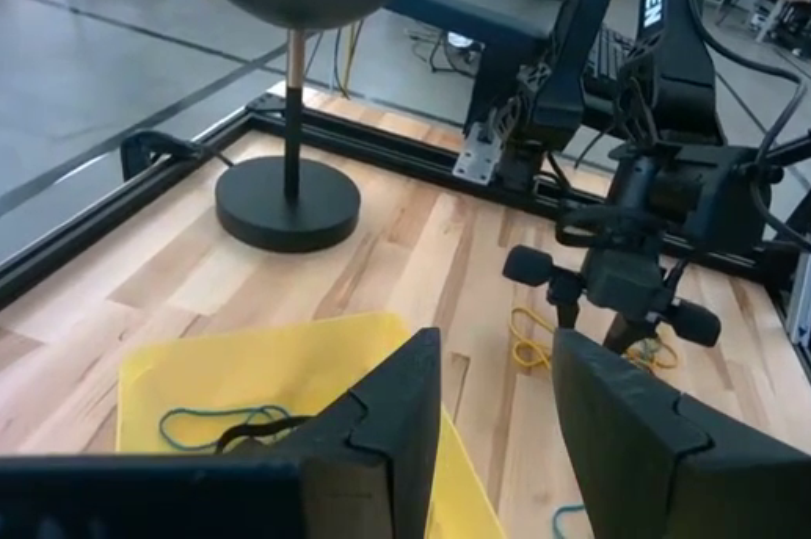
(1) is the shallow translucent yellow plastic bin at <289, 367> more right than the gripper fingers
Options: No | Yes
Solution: No
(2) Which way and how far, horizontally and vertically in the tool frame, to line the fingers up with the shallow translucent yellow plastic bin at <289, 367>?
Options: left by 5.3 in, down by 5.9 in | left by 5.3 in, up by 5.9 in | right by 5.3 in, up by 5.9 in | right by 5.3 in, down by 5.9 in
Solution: left by 5.3 in, down by 5.9 in
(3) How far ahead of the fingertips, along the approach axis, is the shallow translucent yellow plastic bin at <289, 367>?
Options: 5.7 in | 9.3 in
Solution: 9.3 in
